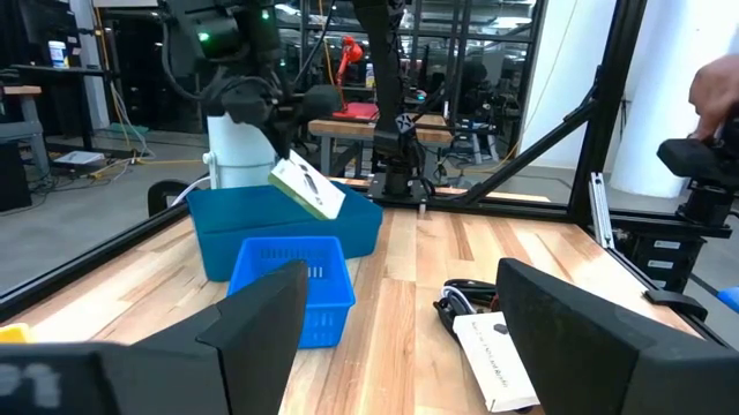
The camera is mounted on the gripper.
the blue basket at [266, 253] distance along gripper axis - 31.2 cm
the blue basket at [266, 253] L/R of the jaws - left
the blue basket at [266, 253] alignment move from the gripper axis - 14.0 cm to the left; 14.7 cm down
